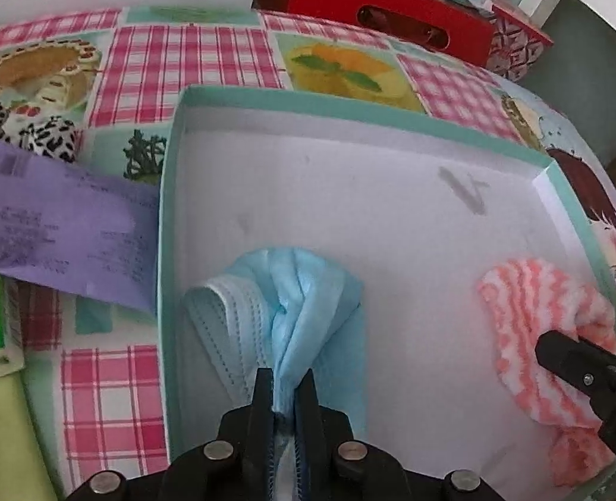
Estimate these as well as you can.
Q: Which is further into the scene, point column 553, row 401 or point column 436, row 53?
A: point column 436, row 53
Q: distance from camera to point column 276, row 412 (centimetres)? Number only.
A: 10
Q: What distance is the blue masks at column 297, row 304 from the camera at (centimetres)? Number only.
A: 13
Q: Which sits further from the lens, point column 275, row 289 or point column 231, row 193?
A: point column 231, row 193
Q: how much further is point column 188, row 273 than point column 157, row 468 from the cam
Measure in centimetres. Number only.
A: 4
